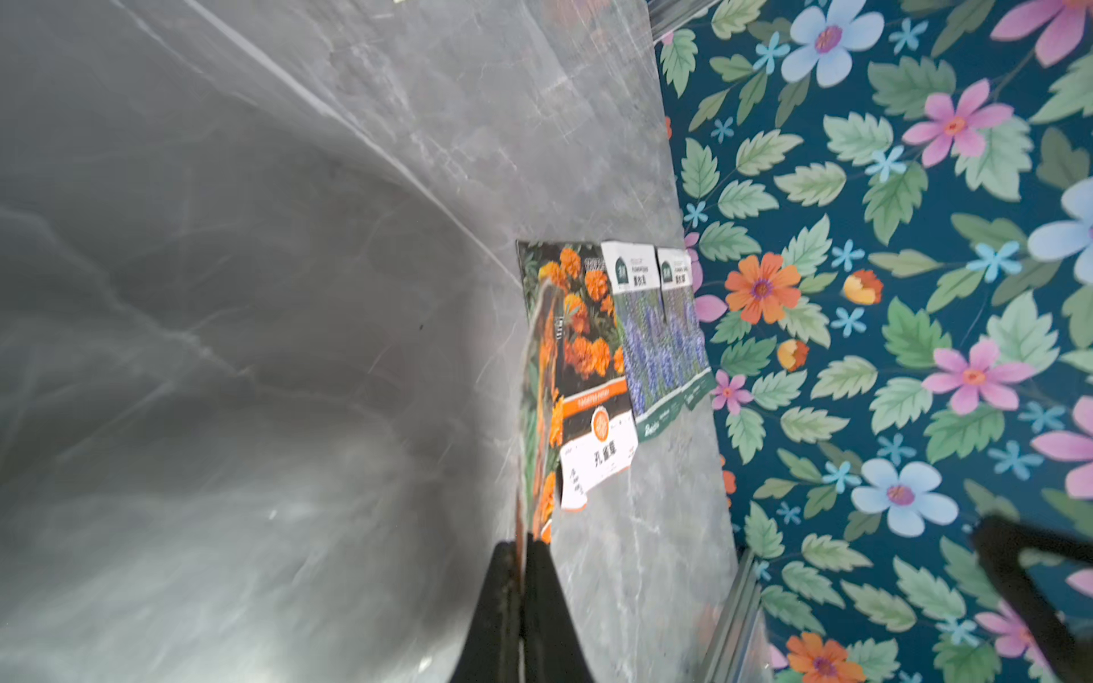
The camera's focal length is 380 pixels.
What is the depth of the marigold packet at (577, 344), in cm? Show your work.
Actual size ≈ 17.3 cm
Endpoints: (560, 242), (601, 481)
Size in the image = √((601 - 560)² + (481 - 242)²) = 242 px
Depth = focal length · actual size / size in the image = 380 · 17.3 / 242 = 27.2 cm
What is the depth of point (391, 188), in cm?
18.8
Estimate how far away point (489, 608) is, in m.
0.071
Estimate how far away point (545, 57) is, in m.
0.306
